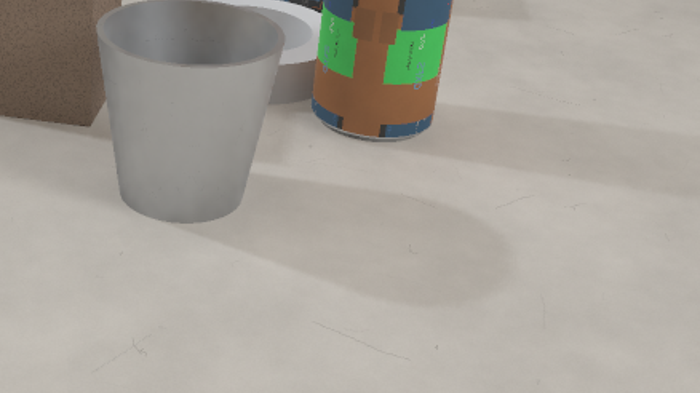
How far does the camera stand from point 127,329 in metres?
0.426

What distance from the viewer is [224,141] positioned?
1.573 ft

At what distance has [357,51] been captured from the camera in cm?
57.1

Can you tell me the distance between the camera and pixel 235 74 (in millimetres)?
460

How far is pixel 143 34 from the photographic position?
51.4cm

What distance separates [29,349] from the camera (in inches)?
16.05

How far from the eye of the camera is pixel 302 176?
55.3cm

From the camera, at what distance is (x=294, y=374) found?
417mm

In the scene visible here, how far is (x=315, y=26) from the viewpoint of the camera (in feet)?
2.199
